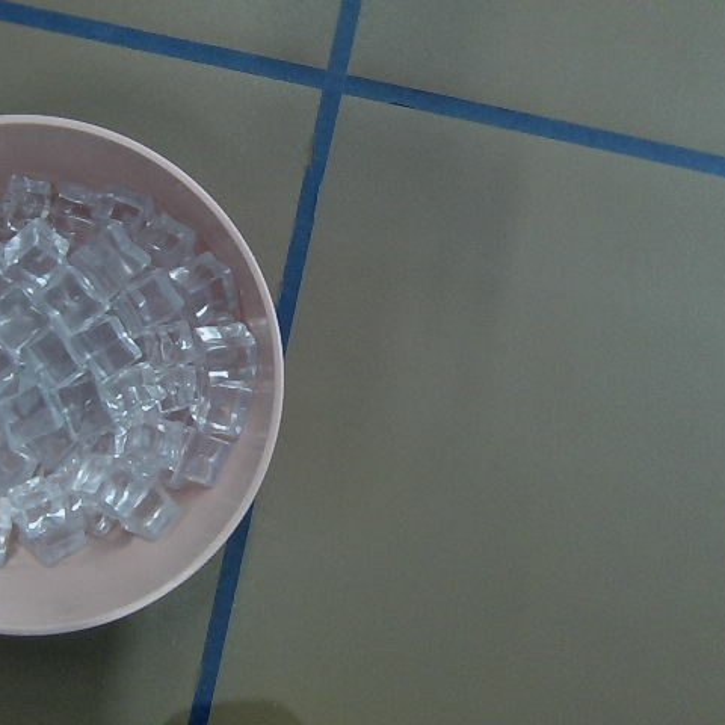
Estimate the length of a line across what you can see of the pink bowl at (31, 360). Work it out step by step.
Real size ≈ 19.9 cm
Endpoints: (31, 117), (31, 633)
Apparent size = 633 − 117 = 516 px
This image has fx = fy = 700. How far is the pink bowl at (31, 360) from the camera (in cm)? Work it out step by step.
Depth = focal length × real size / apparent size = 700 × 19.9 / 516 = 27.0 cm
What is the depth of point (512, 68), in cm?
36.1
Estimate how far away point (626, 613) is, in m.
0.37
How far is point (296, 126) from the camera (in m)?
0.36
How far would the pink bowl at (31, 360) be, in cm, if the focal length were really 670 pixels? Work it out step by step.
Depth = focal length × real size / apparent size = 670 × 19.9 / 516 = 25.8 cm
